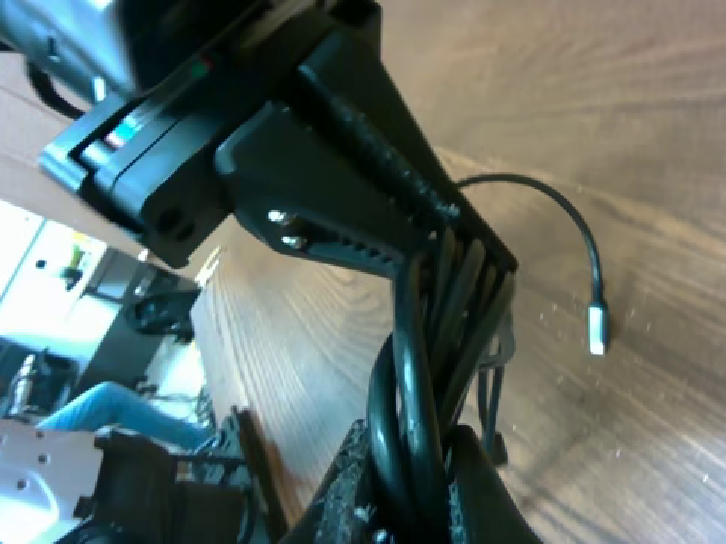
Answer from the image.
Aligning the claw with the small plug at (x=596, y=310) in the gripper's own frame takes 9.6 cm to the right and 6.9 cm down.
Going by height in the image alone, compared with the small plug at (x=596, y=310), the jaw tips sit lower.
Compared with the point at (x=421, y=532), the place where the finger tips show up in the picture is higher.
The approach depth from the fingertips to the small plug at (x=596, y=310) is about 17.8 cm.
